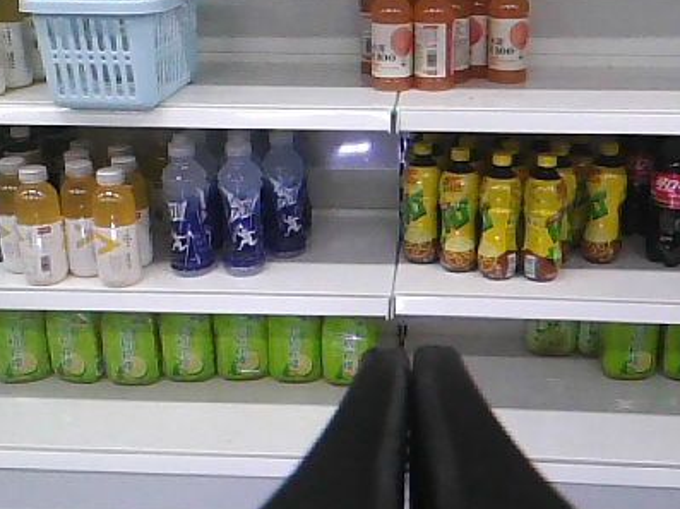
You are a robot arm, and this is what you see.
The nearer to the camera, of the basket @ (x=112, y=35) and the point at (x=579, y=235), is the basket @ (x=112, y=35).
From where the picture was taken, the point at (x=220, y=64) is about 4.9 ft away.
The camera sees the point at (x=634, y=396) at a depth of 4.8 ft.
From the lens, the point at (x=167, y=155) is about 4.8 ft away.
